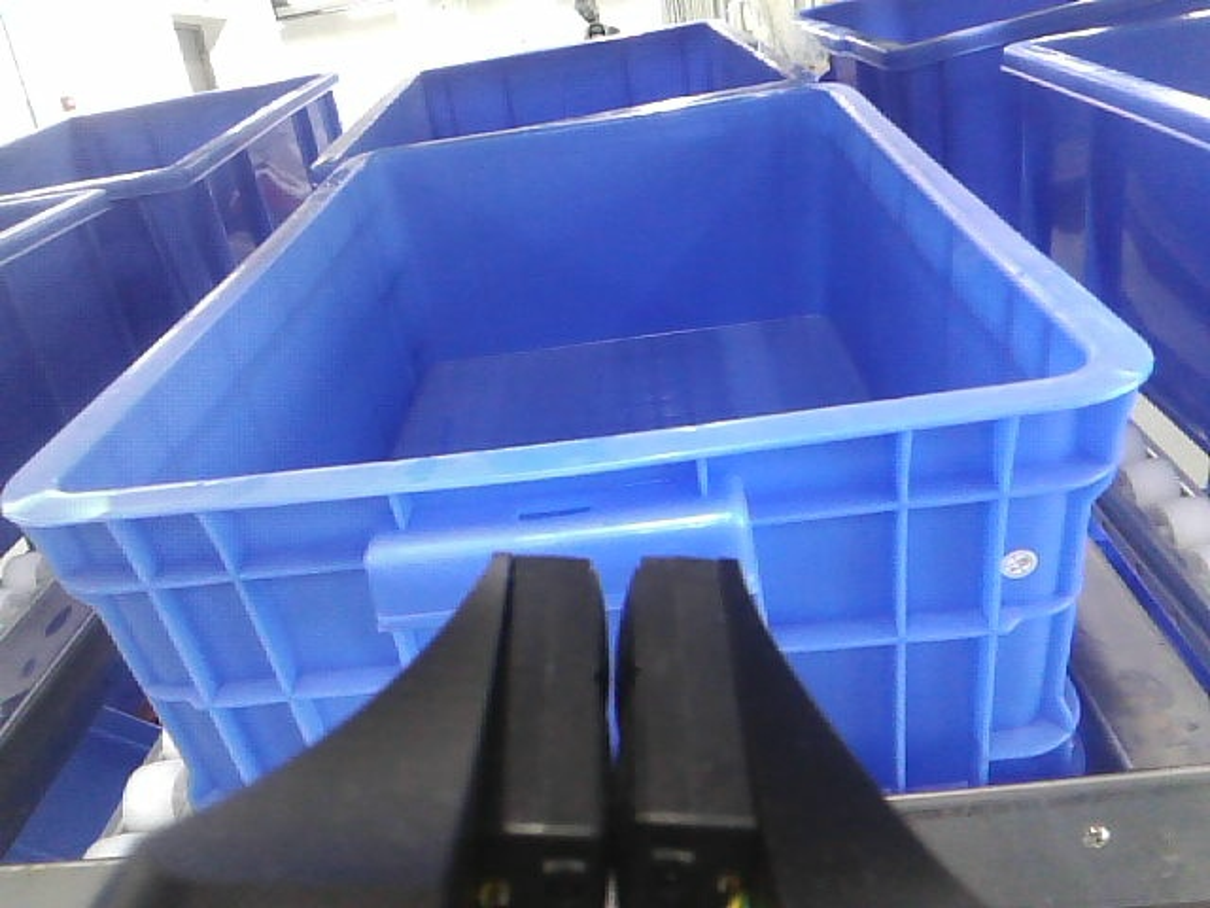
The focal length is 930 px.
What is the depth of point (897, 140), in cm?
46.2
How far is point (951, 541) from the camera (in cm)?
25.9
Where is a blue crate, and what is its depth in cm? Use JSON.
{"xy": [715, 326], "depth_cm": 65.3}
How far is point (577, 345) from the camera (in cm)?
66.5
